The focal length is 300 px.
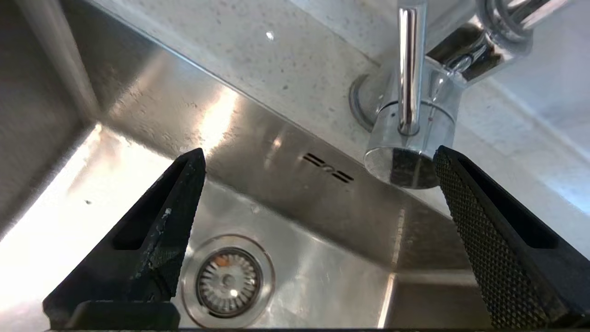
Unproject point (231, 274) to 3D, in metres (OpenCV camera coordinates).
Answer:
(-0.084, 0.143, 0.396)

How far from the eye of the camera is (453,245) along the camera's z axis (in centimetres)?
33.3

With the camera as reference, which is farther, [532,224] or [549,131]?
[549,131]

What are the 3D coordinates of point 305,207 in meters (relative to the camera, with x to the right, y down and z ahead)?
(0.013, 0.052, 0.383)

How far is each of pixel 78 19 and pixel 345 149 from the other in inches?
8.85

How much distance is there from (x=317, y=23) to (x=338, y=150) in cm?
11.4

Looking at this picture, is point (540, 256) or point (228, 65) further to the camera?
point (228, 65)

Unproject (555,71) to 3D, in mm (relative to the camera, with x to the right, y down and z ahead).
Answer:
(207, -75, 238)

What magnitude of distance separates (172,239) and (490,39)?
0.601 ft

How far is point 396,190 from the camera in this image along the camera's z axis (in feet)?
0.912

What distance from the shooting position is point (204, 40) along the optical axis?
228 mm

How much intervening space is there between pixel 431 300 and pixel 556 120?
26.2cm

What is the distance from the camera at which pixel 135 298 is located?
0.214 feet

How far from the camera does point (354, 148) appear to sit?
25.4 cm

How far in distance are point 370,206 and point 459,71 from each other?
173mm

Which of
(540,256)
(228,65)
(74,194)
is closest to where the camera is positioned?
(540,256)

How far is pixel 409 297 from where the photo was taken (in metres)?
0.435

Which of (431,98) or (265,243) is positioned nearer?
(431,98)

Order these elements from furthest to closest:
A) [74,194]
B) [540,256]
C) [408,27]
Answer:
[74,194], [408,27], [540,256]

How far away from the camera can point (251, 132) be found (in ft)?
0.908

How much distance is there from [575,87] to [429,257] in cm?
23.5

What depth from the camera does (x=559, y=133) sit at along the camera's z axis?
28.5 cm

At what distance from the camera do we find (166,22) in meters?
0.219
